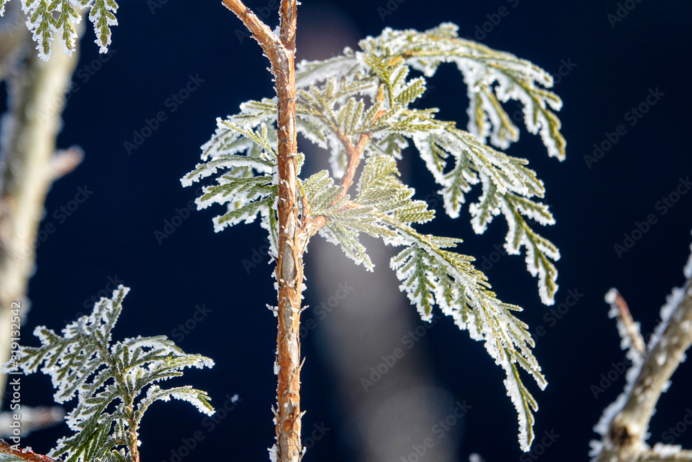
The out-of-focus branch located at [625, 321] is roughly 3 millimetres across.
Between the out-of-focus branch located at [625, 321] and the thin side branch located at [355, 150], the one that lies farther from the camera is the thin side branch.
